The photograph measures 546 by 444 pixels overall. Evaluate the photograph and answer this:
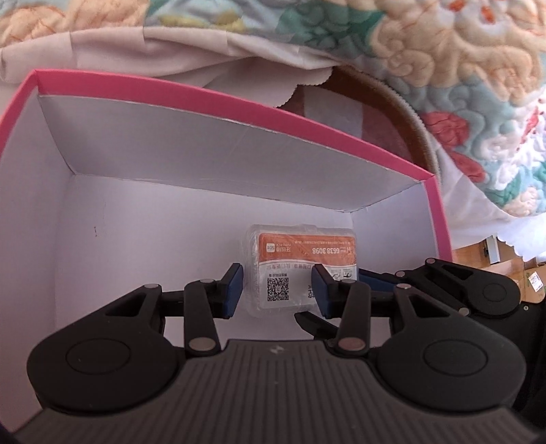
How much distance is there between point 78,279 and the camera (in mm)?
134

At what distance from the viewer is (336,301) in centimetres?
10.3

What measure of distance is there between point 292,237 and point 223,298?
7.1 cm

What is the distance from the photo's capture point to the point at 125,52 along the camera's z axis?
112mm

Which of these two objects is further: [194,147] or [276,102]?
[276,102]

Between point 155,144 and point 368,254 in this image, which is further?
point 368,254

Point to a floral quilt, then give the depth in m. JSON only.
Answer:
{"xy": [461, 68], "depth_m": 0.100}

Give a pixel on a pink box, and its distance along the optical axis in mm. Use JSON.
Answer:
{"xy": [238, 103], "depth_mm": 112}

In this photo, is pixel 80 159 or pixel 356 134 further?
pixel 356 134

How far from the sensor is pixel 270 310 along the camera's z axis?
0.479ft

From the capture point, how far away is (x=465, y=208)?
22.7cm

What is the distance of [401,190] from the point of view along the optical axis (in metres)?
0.213

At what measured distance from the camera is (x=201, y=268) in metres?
0.184

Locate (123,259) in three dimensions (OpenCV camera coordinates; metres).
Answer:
(-0.109, 0.034, 0.157)

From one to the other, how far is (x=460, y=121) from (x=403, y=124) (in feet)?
0.162

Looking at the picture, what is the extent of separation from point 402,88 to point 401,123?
3.8 centimetres

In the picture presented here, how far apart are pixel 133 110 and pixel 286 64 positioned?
0.339ft

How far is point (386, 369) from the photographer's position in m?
0.048

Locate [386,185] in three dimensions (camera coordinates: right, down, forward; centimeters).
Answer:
(9.4, -2.2, 20.2)
